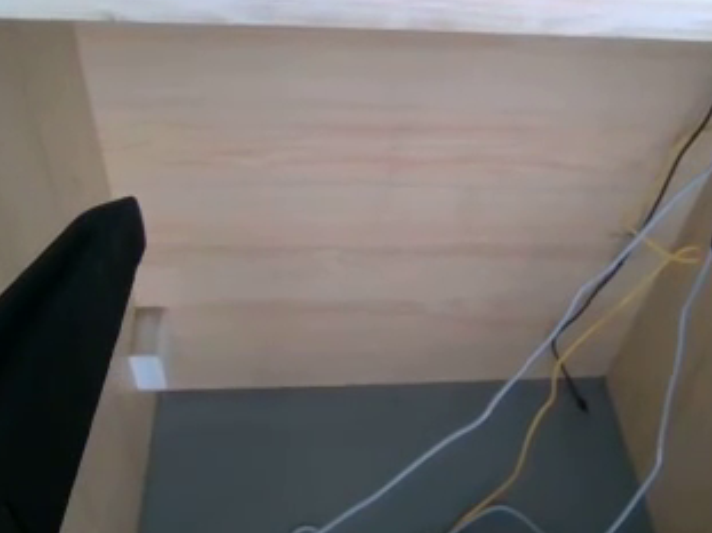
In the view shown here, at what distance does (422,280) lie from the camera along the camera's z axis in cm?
105.7

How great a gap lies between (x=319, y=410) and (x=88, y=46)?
0.668 meters

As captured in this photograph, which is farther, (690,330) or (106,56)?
(690,330)

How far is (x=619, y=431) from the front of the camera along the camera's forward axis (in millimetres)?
1209

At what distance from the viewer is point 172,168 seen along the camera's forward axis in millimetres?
872

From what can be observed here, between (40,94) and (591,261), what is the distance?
0.741 metres

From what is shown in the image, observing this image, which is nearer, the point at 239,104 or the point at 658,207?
the point at 239,104

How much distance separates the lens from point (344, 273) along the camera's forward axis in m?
1.033

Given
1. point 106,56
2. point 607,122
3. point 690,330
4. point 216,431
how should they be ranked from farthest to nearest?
1. point 216,431
2. point 690,330
3. point 607,122
4. point 106,56

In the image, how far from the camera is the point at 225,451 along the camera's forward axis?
3.789ft

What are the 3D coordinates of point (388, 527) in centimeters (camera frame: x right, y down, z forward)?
(4.9, 37.8, 110.1)

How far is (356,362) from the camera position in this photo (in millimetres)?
1190

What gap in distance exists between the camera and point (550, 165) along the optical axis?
0.923 metres

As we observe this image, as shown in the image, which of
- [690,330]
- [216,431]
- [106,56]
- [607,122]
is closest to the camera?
[106,56]

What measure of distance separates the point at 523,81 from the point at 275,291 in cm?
43.6

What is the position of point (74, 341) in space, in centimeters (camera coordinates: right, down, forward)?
(-3.7, 1.0, 10.2)

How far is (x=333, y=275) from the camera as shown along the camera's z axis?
1035 millimetres

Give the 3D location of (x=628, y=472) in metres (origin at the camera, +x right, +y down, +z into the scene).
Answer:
(0.425, 0.322, 1.172)

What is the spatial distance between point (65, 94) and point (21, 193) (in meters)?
0.148

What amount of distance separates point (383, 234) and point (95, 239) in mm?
875

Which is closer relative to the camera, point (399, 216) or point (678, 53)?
point (678, 53)

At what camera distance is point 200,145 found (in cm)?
85.1

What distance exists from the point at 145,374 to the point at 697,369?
724mm
